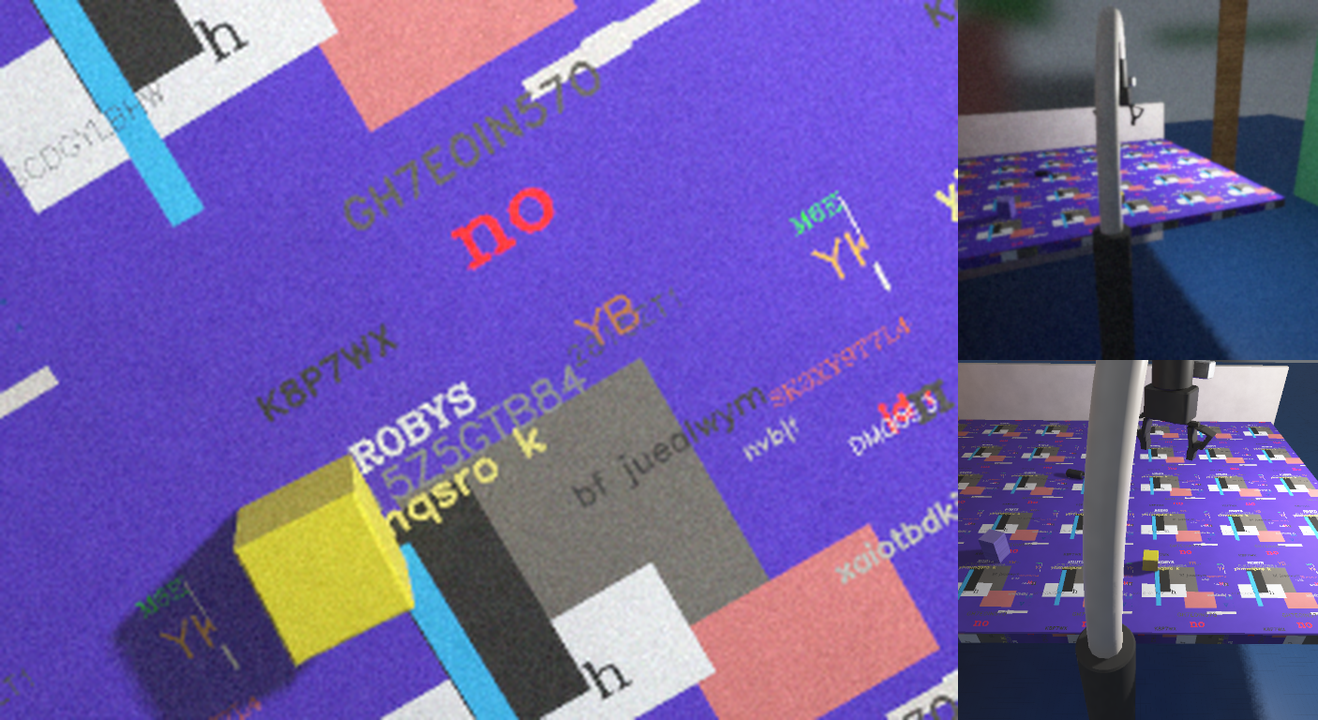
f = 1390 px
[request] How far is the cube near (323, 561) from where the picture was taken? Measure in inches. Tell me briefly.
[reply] Depth: 11.9 in.
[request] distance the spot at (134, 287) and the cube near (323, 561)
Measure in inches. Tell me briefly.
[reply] approx 3.0 in
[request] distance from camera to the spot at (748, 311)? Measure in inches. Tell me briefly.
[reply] That's 13.1 in.
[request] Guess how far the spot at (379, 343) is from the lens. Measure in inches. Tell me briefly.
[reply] It's about 12.7 in away.
